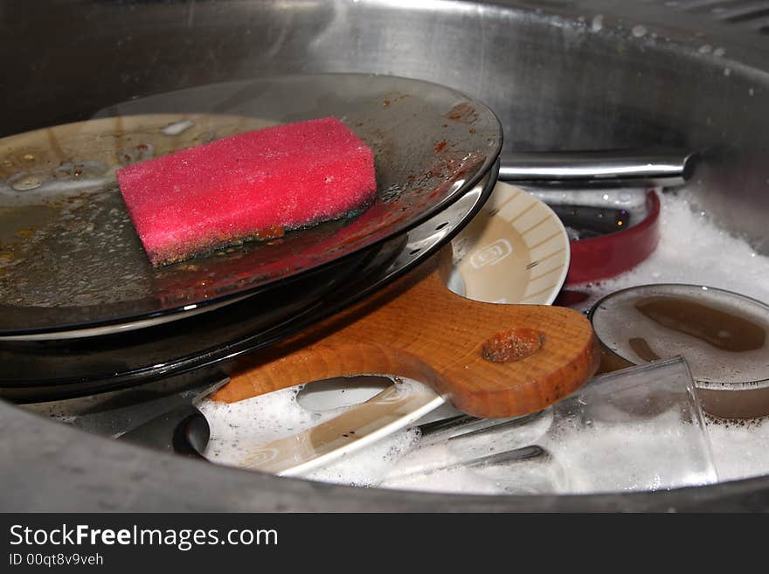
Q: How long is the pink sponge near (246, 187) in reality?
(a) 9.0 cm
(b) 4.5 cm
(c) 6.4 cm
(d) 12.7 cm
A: (a)
